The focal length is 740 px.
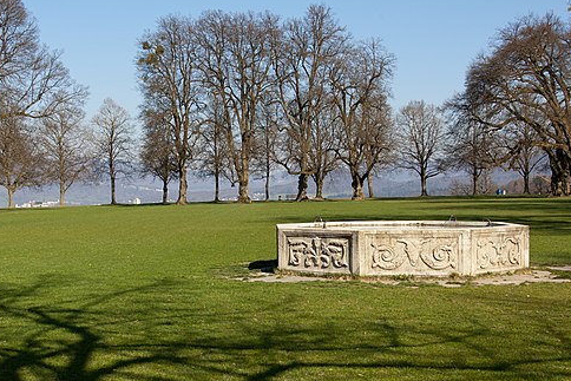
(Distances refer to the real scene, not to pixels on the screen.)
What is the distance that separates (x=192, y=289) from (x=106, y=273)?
324 cm

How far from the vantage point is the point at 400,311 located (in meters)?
9.81

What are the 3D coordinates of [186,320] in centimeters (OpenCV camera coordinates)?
(-126, 167, 945)

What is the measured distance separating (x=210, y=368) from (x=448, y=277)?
272 inches

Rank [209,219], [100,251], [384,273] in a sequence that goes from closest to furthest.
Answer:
[384,273]
[100,251]
[209,219]

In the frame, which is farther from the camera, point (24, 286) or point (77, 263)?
point (77, 263)

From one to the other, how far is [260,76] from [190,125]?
744 cm

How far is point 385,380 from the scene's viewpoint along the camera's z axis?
643cm

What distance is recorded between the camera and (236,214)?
4407 centimetres

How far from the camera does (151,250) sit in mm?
20066

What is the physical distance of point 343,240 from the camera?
521 inches

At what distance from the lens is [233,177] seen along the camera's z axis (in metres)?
68.1

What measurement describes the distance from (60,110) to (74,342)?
52.9 meters

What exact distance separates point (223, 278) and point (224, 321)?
14.4 ft

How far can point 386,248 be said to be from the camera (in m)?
13.0

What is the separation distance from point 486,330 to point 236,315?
10.3 ft

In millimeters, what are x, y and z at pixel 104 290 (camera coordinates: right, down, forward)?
(-3026, 1677, 12221)

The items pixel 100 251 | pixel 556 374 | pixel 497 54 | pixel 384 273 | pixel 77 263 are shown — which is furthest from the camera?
pixel 497 54

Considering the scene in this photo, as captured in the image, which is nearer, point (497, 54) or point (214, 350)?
point (214, 350)

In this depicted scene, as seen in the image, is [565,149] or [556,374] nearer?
[556,374]

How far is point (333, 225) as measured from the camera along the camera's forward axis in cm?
1704

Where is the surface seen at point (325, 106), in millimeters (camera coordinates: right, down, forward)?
(3403, -7293, 65478)

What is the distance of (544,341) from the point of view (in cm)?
804
